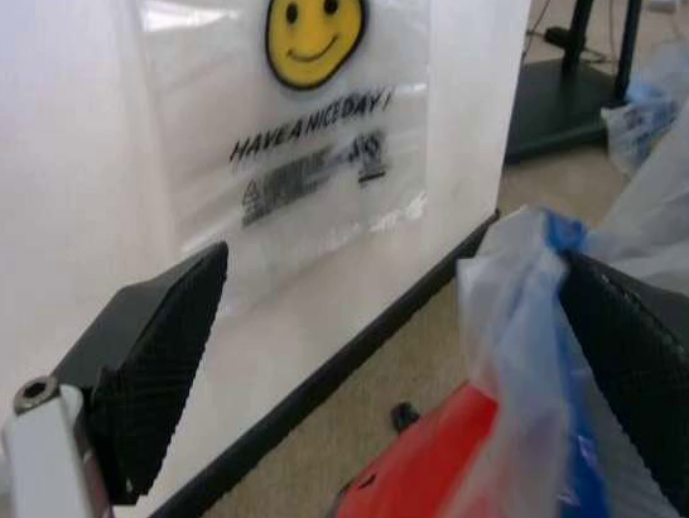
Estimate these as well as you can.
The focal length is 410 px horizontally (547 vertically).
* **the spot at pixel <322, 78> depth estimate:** 386 millimetres.
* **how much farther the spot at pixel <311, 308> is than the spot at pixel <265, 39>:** 205 millimetres.
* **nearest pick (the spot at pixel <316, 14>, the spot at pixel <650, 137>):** The spot at pixel <316, 14>.
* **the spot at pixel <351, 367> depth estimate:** 649 millimetres.
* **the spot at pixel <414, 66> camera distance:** 471 millimetres.
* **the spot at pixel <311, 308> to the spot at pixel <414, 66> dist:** 256 millimetres.
